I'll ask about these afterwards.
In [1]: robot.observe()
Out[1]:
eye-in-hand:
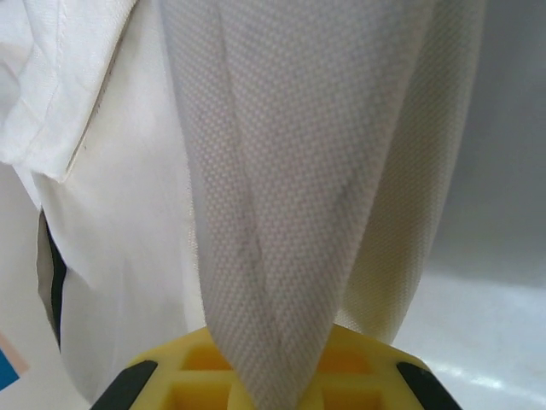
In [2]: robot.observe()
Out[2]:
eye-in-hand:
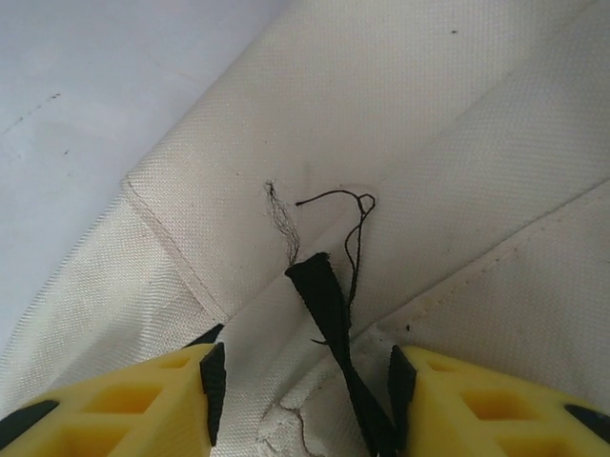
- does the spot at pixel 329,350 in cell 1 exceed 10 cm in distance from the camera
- No
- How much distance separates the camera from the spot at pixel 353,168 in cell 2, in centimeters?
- It's 10.3 cm away.
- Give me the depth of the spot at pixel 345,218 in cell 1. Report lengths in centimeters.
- Its depth is about 5.5 cm.
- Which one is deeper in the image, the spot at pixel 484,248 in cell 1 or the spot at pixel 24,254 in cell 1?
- My answer is the spot at pixel 24,254 in cell 1.
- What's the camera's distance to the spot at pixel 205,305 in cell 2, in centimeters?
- I'd estimate 11.1 cm.
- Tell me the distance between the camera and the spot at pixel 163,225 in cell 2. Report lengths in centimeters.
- That's 11.0 cm.
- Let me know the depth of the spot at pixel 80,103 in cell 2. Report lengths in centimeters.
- Roughly 14.7 cm from the viewpoint.
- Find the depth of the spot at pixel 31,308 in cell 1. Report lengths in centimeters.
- The camera is 53.6 cm from the spot at pixel 31,308 in cell 1.
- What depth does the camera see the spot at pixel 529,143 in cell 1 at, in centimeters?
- The depth is 6.8 cm.
